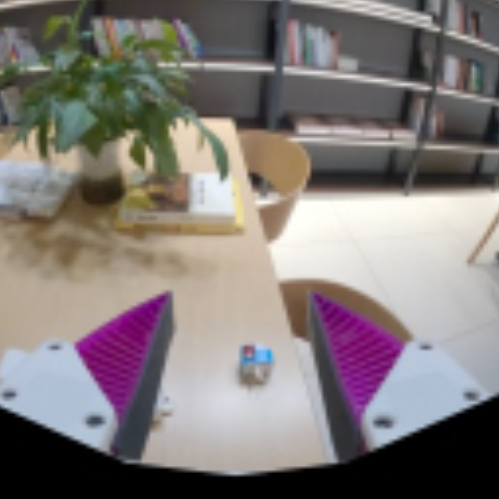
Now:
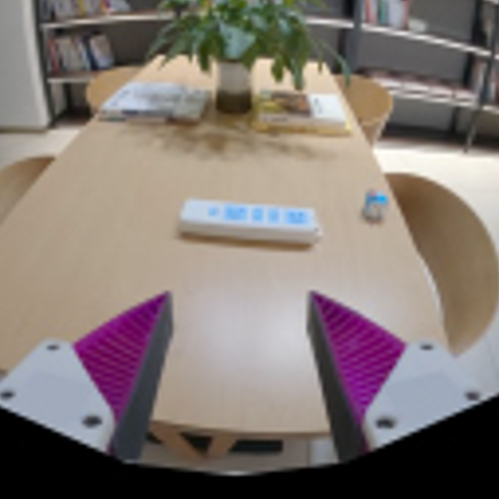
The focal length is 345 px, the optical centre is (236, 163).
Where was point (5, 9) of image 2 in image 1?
out of view
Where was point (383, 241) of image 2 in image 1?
[263, 410]
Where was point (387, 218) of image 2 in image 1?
[275, 370]
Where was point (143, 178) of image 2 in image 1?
out of view
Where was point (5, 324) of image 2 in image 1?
out of view
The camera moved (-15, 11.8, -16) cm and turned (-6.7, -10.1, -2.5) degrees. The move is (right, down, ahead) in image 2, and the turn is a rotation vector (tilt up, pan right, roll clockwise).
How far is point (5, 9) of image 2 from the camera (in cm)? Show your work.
In image 1: out of view, so can't triangulate
Depth by eye ≈ 184.4 cm
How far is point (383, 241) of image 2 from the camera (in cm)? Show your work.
In image 1: (263, 410)
Lens distortion: too large to triangulate
Depth by eye ≈ 48.6 cm
